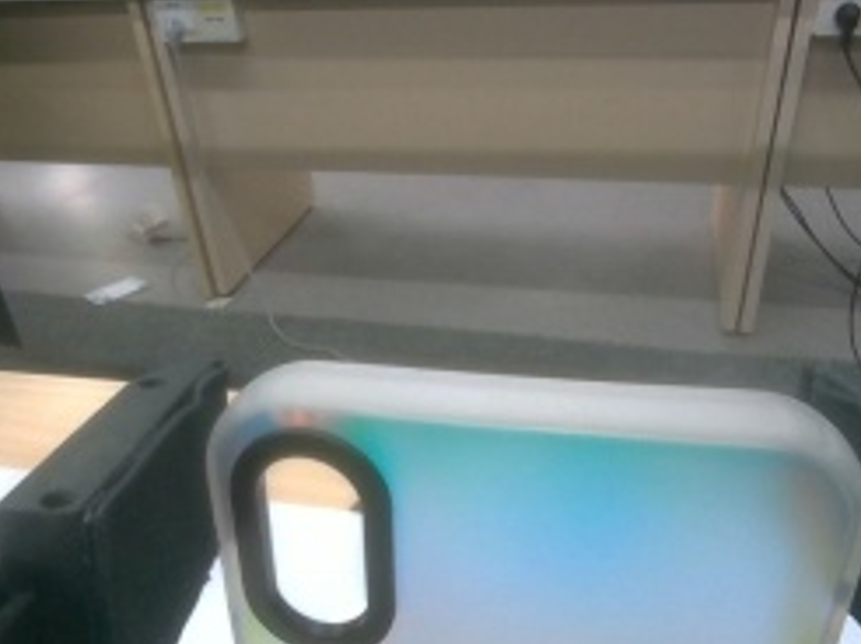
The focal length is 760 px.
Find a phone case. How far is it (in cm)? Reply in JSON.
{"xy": [614, 533], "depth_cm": 8.0}
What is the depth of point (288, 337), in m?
1.677
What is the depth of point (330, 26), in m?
1.433
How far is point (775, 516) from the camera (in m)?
0.077
